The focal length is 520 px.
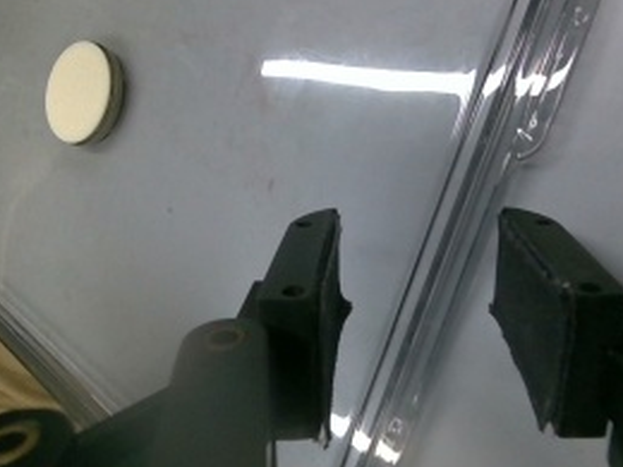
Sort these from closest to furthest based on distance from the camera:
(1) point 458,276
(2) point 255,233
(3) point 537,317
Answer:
1. (3) point 537,317
2. (1) point 458,276
3. (2) point 255,233

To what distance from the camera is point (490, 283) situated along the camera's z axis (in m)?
0.108

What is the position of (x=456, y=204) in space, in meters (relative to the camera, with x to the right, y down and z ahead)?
(0.032, -0.006, 0.112)

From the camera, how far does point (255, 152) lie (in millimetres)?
149

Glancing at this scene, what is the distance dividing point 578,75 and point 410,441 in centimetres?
8.8

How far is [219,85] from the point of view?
15.8cm

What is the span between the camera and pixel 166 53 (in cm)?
17.2

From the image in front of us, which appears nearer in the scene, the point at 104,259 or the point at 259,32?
the point at 259,32

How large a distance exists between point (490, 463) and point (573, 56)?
8.6cm

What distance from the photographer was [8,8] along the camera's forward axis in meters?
0.234

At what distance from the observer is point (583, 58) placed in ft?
0.317

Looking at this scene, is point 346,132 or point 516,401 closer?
point 516,401

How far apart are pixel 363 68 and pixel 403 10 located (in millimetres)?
17

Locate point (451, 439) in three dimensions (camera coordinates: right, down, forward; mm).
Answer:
(31, 45, 113)

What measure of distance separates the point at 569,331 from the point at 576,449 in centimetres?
4.8

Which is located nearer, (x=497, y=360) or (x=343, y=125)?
(x=497, y=360)

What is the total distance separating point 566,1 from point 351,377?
9.7 cm

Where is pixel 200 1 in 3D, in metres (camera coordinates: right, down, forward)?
(-0.034, -0.072, 0.163)

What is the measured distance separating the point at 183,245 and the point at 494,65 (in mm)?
105

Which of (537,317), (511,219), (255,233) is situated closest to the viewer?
(537,317)

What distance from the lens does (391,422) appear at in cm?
12.1

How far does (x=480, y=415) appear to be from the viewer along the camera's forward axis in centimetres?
10.9

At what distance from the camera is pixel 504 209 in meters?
0.103
